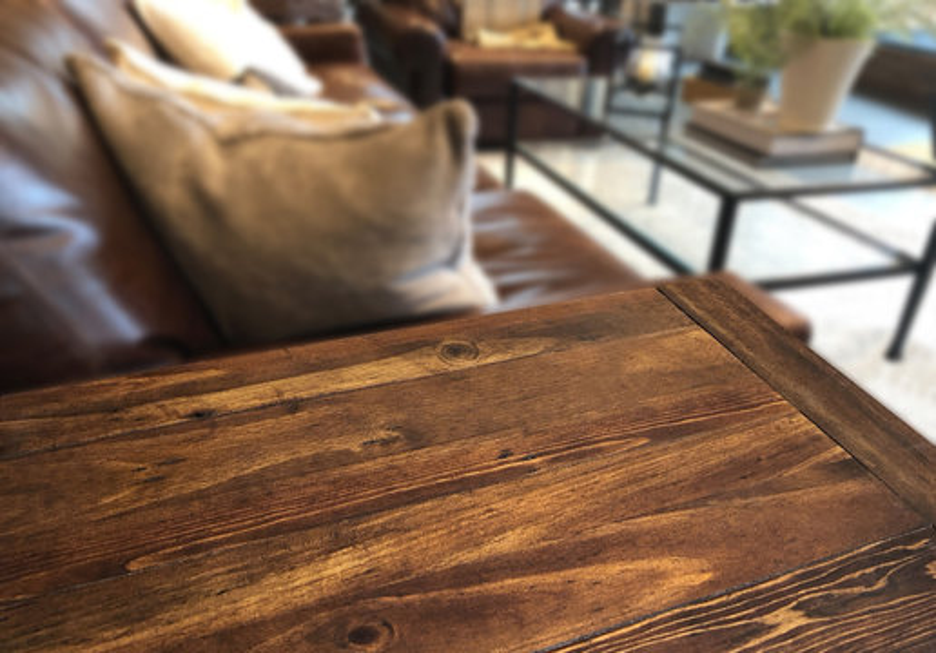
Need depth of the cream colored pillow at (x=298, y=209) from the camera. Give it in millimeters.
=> about 1078 mm
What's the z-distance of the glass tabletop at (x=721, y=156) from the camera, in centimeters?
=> about 183.5 cm
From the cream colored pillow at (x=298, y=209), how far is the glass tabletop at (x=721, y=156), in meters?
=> about 1.034 m
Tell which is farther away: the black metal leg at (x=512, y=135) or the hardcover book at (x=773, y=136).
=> the black metal leg
